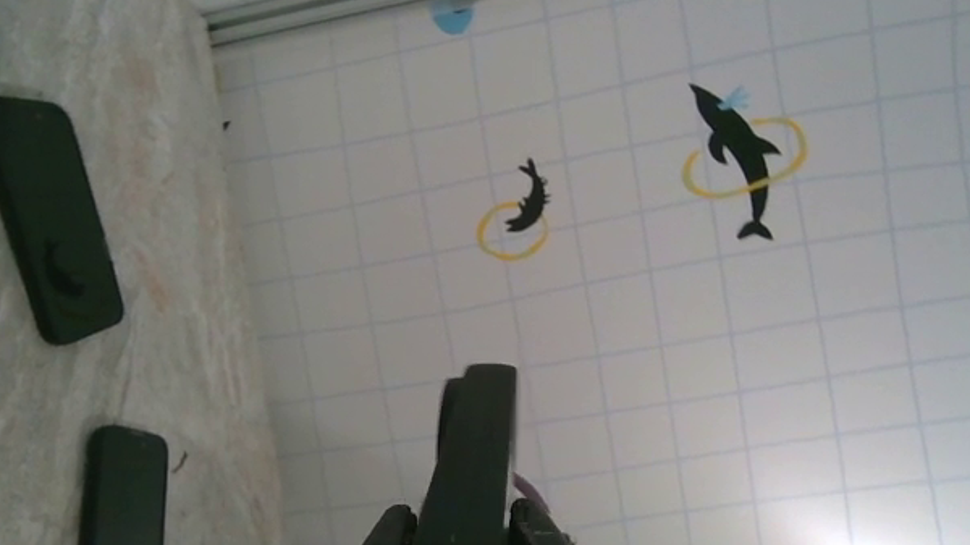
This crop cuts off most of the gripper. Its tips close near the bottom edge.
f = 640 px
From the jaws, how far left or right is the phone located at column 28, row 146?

Left by 0.261 metres.

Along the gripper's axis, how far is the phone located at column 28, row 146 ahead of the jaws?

0.314 metres.

